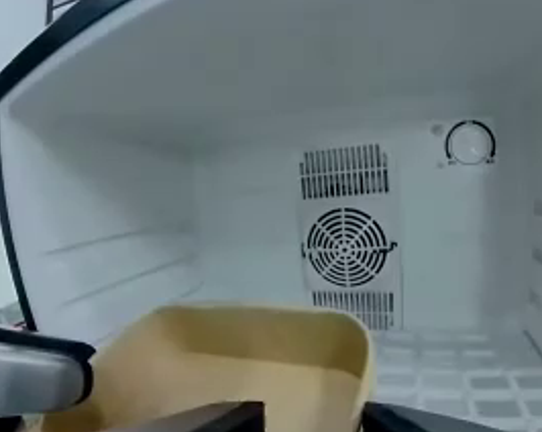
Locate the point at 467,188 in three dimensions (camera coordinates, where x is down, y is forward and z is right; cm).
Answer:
(-2.9, 24.8, 17.8)

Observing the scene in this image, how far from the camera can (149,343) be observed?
0.169 metres

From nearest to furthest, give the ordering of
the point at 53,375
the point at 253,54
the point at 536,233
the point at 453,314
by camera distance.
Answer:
1. the point at 53,375
2. the point at 253,54
3. the point at 536,233
4. the point at 453,314

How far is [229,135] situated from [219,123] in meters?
0.023

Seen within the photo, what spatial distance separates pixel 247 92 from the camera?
0.242 m

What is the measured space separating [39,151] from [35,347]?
155 mm

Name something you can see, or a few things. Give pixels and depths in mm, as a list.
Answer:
- round fan grille [347, 241]: 293 mm

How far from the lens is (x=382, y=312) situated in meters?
0.295

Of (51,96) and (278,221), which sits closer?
(51,96)

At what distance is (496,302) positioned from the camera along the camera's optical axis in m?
0.243

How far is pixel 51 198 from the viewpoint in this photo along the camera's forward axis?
0.214 meters

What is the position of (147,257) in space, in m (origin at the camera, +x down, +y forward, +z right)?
(0.040, 0.297, -0.123)

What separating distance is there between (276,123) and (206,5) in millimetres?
197

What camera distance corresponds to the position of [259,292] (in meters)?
0.353

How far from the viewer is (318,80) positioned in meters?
0.227

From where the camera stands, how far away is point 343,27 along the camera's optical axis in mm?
147

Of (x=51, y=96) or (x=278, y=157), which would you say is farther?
(x=278, y=157)

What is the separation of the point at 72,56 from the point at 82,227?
0.139 meters
